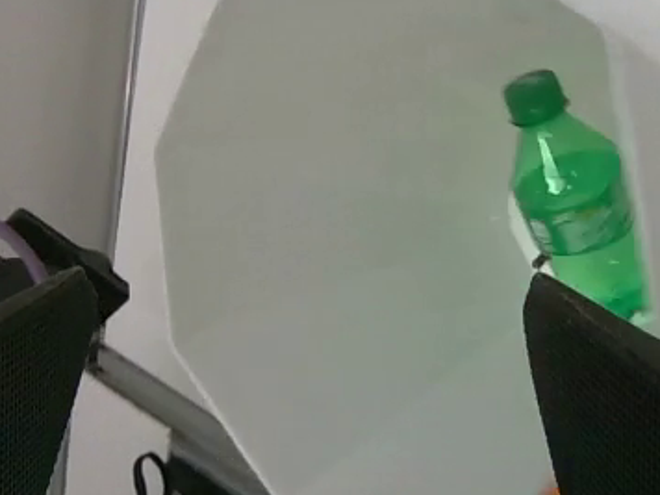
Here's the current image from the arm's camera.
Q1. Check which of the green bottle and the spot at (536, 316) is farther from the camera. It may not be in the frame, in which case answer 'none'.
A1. Out of the green bottle and the spot at (536, 316), the one further from the camera is the green bottle.

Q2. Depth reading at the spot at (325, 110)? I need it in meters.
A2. In this image, the depth of the spot at (325, 110) is roughly 0.35 m.

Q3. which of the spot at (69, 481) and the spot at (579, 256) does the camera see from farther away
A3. Of the spot at (69, 481) and the spot at (579, 256), the one sitting further away is the spot at (69, 481).

